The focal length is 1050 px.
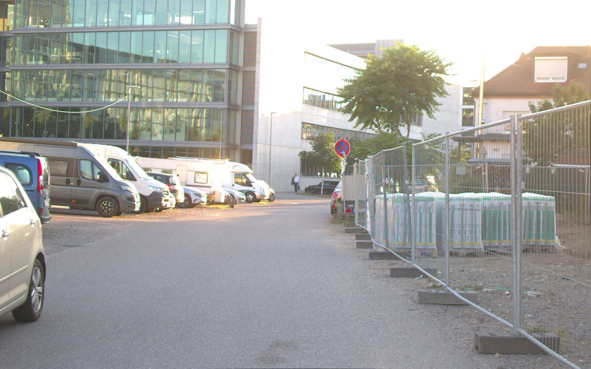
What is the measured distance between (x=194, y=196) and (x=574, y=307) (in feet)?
129

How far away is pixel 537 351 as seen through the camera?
28.5ft

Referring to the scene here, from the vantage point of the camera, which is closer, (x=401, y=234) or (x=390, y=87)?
(x=401, y=234)

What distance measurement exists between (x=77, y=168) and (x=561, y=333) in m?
28.4

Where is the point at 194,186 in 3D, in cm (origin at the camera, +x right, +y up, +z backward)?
(-478, -28, -5089)

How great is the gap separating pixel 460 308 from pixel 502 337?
2271 millimetres

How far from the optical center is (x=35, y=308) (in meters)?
10.4

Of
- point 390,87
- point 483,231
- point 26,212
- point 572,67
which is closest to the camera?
point 26,212

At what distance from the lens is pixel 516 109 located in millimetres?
55261

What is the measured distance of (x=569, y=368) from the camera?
329 inches

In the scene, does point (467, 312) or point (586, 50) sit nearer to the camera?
point (467, 312)

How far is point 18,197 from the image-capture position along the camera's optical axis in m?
9.77

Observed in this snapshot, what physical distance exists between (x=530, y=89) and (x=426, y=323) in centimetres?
4590

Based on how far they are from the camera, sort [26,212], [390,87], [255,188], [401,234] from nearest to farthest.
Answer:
1. [26,212]
2. [401,234]
3. [390,87]
4. [255,188]

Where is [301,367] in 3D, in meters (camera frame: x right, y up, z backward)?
(0.06, -1.45, -8.27)

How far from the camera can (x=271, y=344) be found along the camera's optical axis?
928cm

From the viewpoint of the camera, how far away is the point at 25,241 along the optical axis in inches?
378

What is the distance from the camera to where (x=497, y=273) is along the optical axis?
16.5 meters

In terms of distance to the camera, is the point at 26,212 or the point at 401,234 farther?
the point at 401,234

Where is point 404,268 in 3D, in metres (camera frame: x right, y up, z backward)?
(1.83, -1.44, -17.45)

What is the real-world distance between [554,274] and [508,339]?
8.25m

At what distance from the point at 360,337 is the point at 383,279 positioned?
19.4ft

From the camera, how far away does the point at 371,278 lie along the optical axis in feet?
51.6
